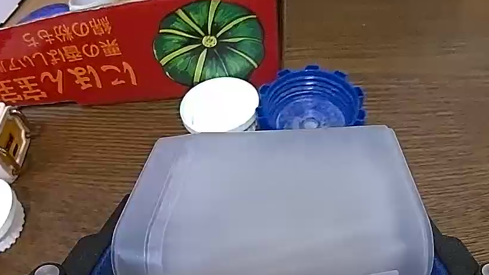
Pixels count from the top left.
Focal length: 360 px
With the gripper opened to 8 cm, will the green pumpkin located at column 209, row 38 fit between the fingers? (Y/N)
=> Y
How much distance separates the camera from the blue round lid located at column 311, row 96? (in cm) A rough figure will do. Reply in plain English.
=> Depth: 18 cm.
At what distance from the camera does the green pumpkin located at column 209, row 38 appear? (in cm) A rough figure will do. Reply in plain English.
=> It's roughly 18 cm from the lens.
